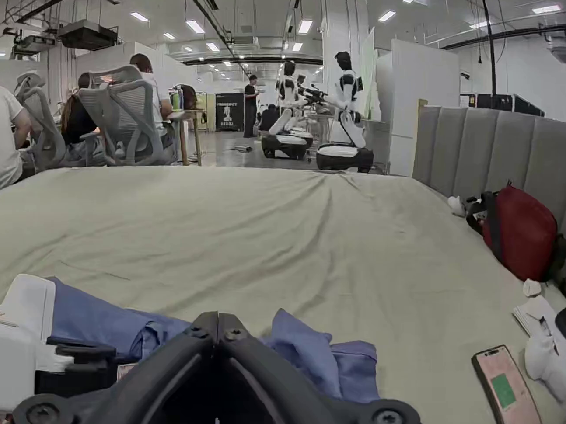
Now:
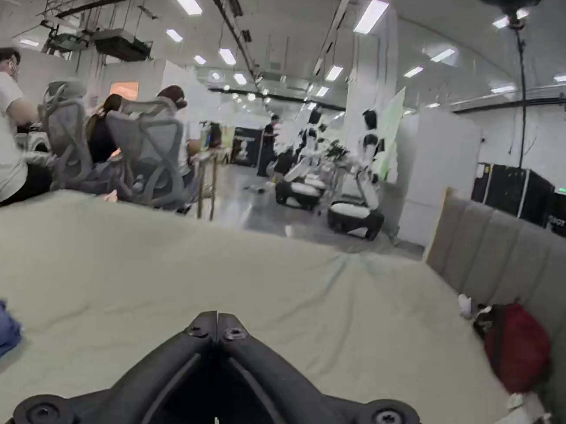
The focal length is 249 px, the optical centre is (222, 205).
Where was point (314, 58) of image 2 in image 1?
[284, 15]
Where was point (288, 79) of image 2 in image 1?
[260, 40]
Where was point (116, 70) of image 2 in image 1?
[86, 60]
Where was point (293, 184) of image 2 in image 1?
[279, 137]
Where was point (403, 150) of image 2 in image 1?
[383, 88]
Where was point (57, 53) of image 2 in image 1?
[25, 57]
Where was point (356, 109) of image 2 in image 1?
[331, 56]
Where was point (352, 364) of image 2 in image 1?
[330, 251]
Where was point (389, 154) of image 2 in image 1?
[369, 94]
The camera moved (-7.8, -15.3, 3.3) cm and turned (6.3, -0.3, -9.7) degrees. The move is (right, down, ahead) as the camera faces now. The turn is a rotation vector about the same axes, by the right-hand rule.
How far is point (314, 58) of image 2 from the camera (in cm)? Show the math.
Same point in image 1: (284, 15)
Lens distortion: too large to triangulate
Depth by eye ≈ 685.5 cm
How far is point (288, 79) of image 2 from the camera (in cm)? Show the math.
Same point in image 1: (260, 40)
Lens distortion: too large to triangulate
Depth by eye ≈ 742.6 cm
